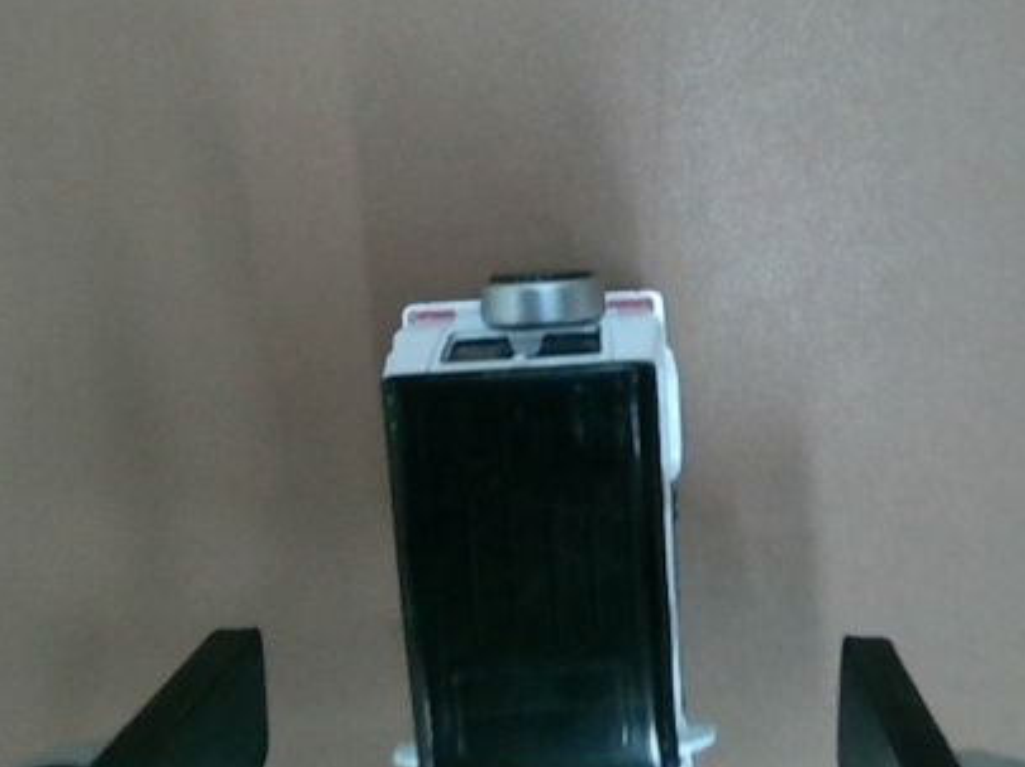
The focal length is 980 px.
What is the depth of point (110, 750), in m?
0.115
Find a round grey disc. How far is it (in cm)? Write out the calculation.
Pixel: (555, 299)
Edge pixels: (481, 303), (602, 297)
Size in the image = √((602 − 481)² + (303 − 297)²) = 121 px
Actual size ≈ 1.9 cm
Depth = focal length × actual size ÷ size in the image = 980 × 1.9 ÷ 121 = 15.4 cm
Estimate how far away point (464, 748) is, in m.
0.149
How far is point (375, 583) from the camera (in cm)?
20.3
